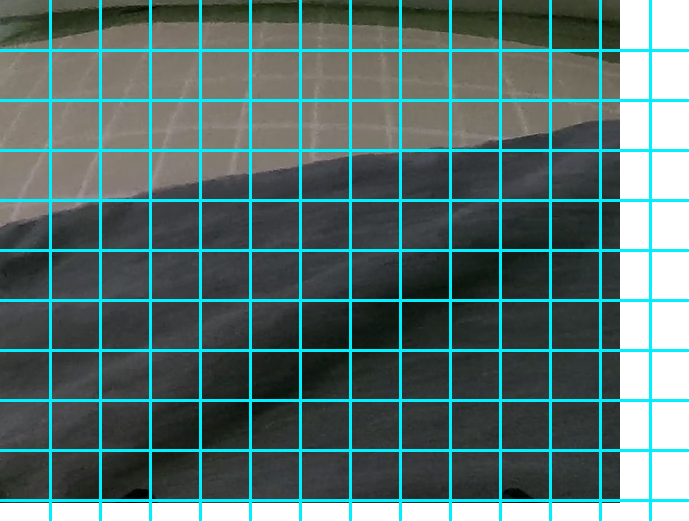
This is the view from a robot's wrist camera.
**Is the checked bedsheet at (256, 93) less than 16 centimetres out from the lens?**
nope

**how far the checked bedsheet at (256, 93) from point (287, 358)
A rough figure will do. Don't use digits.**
eighteen centimetres

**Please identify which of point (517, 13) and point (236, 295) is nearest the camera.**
point (236, 295)

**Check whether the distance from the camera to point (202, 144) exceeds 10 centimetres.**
yep

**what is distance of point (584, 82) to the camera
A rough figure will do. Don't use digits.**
thirty-two centimetres

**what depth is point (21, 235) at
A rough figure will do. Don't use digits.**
twenty-one centimetres

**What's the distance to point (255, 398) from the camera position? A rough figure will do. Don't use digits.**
sixteen centimetres

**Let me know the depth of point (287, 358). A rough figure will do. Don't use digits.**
sixteen centimetres

